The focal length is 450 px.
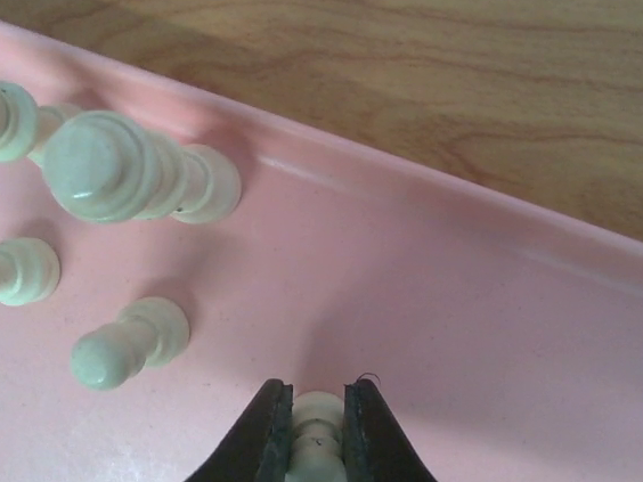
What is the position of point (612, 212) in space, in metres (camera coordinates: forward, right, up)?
(0.099, 0.065, 0.006)

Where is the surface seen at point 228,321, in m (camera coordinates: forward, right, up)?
(0.105, -0.022, -0.019)

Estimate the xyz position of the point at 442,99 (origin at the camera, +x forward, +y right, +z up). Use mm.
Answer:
(101, 27, 32)

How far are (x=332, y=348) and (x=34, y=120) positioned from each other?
0.248 ft

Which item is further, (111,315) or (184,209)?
(111,315)

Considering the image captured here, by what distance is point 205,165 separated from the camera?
0.088 m

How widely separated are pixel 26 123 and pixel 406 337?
8.7 cm

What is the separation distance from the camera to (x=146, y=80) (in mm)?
93

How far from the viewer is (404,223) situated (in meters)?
0.100

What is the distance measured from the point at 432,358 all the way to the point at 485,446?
0.024m

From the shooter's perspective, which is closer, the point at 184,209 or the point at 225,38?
the point at 184,209

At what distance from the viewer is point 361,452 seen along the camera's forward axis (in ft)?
0.202

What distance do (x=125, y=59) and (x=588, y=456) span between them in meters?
0.142

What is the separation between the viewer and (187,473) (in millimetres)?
108

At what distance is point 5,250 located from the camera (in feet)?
0.324

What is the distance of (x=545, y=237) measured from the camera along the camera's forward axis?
0.093 meters

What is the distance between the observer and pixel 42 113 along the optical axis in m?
0.087

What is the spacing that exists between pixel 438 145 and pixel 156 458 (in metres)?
0.101

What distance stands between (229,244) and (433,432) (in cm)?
6.4

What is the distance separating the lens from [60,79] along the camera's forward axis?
10.2 cm
